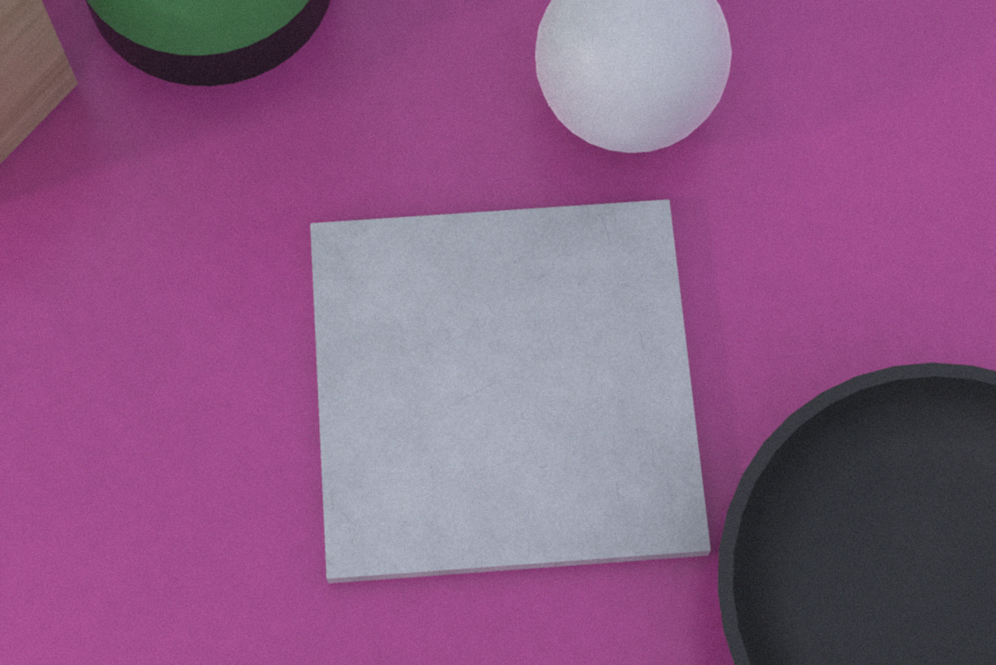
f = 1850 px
The ball at (633, 68) appears at a camera distance of thirty-eight centimetres.
In the real scene, the point at (443, 270) and the tile at (504, 392) are separated by three centimetres, point to point.
The distance separating the point at (561, 505) and the ball at (633, 68) is roughly nine centimetres.
The estimated depth of the tile at (504, 392) from the camera is forty centimetres.
As far as I can tell, the point at (561, 505) is thirty-nine centimetres from the camera.
